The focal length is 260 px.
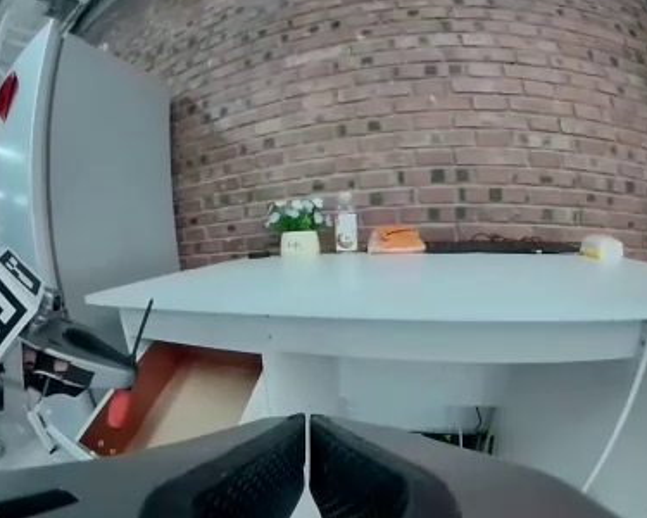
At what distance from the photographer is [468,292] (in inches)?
10.56

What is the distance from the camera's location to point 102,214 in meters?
0.64

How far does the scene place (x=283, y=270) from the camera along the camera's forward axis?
1.703 ft

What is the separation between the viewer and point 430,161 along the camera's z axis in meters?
0.77

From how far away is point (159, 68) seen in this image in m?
0.98

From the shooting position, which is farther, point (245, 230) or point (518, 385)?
point (245, 230)

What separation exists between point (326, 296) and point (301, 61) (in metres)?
0.92

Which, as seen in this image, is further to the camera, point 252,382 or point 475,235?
point 475,235

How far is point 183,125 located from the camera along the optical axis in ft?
3.20

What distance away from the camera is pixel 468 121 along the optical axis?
0.72 m

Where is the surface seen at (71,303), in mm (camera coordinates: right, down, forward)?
(-676, 98, 525)

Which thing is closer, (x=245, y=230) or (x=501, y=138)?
(x=501, y=138)

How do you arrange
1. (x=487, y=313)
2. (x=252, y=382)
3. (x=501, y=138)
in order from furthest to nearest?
(x=501, y=138)
(x=252, y=382)
(x=487, y=313)

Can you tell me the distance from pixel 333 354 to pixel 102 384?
26.5 cm

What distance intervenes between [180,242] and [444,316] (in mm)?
1103

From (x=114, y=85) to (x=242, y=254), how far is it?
751 mm

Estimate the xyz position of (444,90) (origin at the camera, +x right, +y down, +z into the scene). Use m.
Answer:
(0.377, -0.535, 0.728)

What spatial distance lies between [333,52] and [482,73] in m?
0.49

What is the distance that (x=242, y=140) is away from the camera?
3.001ft

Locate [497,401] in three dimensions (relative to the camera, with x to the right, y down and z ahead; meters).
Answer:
(0.530, 0.411, 0.633)

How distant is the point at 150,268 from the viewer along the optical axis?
827 millimetres

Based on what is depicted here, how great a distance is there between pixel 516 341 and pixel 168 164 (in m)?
1.16

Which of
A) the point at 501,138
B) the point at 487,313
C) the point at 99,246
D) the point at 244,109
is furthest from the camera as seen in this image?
the point at 244,109
